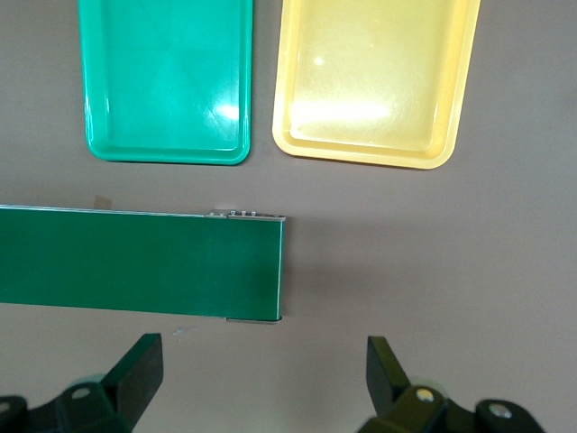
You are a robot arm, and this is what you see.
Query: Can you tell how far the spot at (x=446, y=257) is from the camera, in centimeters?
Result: 55.6 cm.
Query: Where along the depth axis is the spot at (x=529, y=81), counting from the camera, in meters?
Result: 0.504 m, roughly.
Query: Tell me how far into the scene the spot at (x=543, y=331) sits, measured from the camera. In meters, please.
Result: I'd estimate 0.569 m.
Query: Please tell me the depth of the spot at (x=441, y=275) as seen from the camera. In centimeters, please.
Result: About 56.2 cm.
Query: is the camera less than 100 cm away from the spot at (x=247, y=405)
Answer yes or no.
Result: Yes.
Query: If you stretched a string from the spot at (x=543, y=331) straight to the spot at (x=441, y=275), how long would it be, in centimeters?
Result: My estimate is 19.6 cm.
